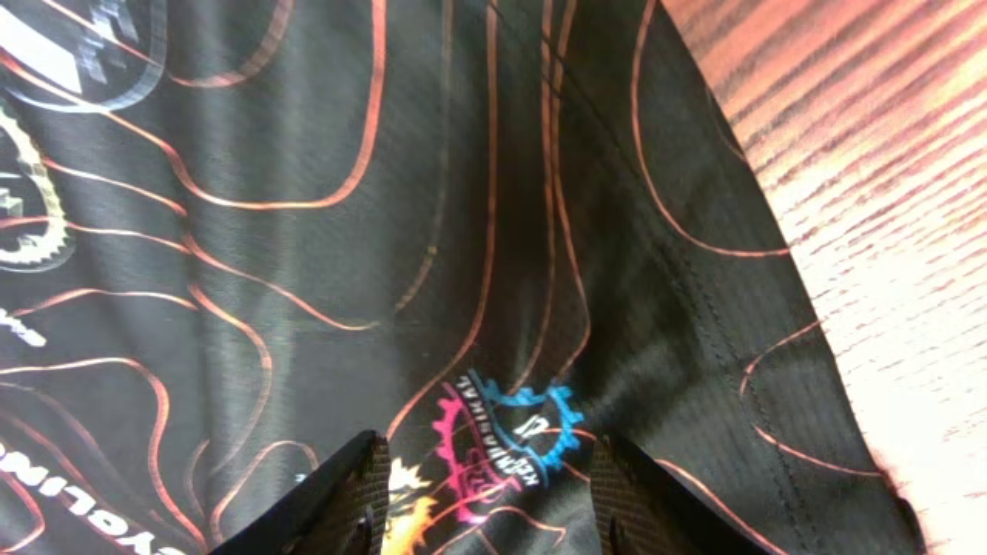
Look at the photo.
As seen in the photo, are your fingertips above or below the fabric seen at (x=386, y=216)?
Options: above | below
below

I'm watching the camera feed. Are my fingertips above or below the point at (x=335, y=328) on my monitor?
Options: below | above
below

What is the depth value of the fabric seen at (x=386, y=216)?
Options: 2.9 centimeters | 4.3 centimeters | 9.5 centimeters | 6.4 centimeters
9.5 centimeters

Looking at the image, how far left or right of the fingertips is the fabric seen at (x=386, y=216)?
1.9 centimeters to the left.

